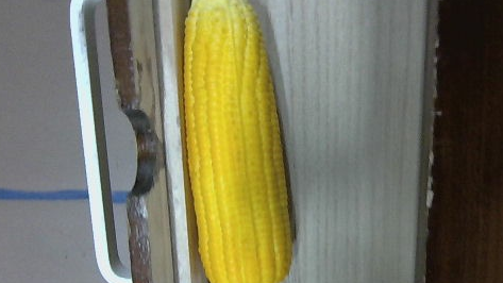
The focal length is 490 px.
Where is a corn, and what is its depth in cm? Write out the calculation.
Pixel: (236, 168)
Edge pixels: (186, 136), (278, 124)
Apparent size = sqrt((278 - 186)^2 + (136 - 124)^2) = 93 px
Real size: about 4.4 cm
Depth = focal length * real size / apparent size = 490 * 4.4 / 93 = 23.2 cm
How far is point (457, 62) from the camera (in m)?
0.19
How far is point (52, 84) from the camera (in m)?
0.41
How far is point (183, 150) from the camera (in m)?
0.22
